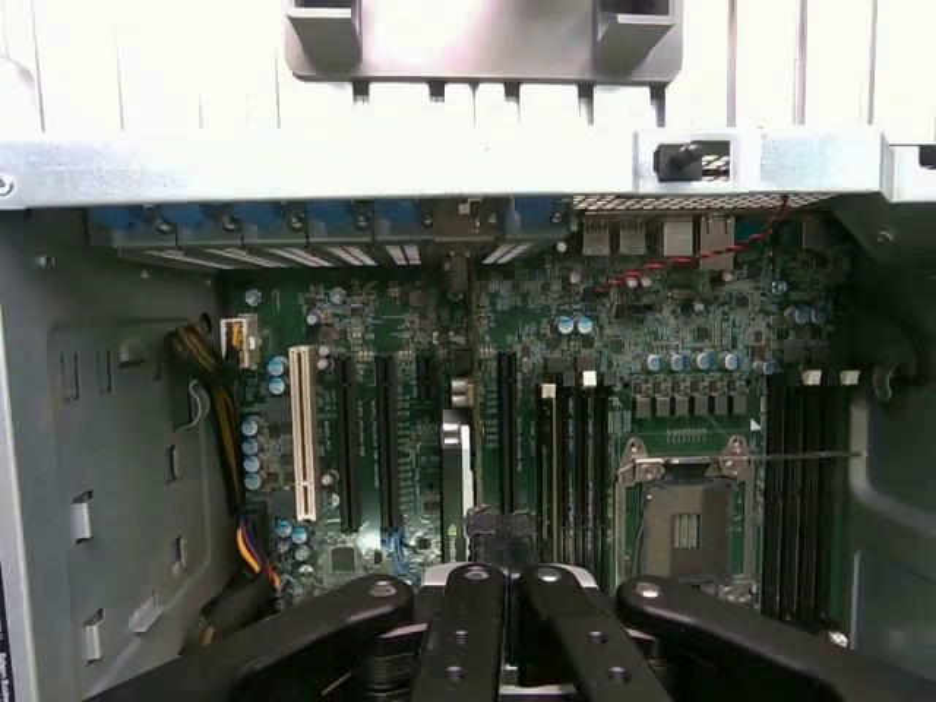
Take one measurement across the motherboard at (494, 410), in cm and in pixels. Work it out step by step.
Physical span ≈ 27.7 cm
Edges: (242, 410), (771, 410)
Span in the image = 771 - 242 = 529 px
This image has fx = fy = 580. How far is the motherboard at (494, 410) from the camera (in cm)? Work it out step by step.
Depth = focal length * physical span / span in the image = 580 * 27.7 / 529 = 30.4 cm
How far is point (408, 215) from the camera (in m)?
0.175
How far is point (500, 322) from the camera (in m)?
0.295
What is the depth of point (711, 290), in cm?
30.0
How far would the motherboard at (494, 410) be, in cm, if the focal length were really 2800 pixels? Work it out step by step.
Depth = focal length * physical span / span in the image = 2800 * 27.7 / 529 = 146.6 cm
